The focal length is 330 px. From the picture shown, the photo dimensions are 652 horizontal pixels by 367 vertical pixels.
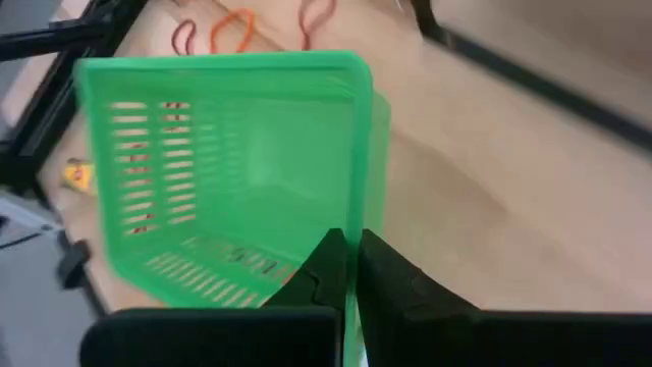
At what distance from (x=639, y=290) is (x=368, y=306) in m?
0.20

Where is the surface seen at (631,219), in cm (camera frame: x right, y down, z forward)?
(18.0, 2.0, 19.1)

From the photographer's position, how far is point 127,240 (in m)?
0.17

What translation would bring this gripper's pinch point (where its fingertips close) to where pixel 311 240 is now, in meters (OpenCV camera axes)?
(-0.017, 0.009, 0.060)

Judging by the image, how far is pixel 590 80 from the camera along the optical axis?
210 millimetres

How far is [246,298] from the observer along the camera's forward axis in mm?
154

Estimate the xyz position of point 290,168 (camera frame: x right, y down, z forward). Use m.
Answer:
(-0.017, -0.009, 0.172)

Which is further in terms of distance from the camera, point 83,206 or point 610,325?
point 83,206

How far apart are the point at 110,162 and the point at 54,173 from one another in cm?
37.8

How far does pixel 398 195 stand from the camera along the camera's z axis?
249 mm

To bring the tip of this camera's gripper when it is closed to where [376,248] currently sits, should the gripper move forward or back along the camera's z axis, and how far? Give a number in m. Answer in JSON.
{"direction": "back", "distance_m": 0.022}

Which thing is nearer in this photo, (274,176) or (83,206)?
(274,176)

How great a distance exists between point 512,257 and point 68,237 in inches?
18.94

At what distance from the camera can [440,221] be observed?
234mm

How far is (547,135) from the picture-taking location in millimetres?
215

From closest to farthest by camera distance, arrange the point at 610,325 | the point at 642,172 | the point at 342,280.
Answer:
the point at 610,325
the point at 342,280
the point at 642,172

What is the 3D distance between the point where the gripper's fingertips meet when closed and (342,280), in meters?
0.04

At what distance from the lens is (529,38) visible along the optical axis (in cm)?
22.9

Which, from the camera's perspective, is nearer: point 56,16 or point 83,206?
point 83,206

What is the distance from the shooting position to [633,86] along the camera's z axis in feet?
0.66

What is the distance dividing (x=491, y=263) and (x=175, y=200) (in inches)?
7.96

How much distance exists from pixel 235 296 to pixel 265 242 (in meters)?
0.04

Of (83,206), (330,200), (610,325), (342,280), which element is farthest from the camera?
(83,206)

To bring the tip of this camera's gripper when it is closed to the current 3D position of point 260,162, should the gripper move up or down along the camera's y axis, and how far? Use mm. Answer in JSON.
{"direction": "up", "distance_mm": 31}

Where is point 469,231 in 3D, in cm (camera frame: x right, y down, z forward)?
(10.0, 3.2, 22.5)

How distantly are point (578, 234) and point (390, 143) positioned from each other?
0.13 m

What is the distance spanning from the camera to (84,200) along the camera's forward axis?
15.94 inches
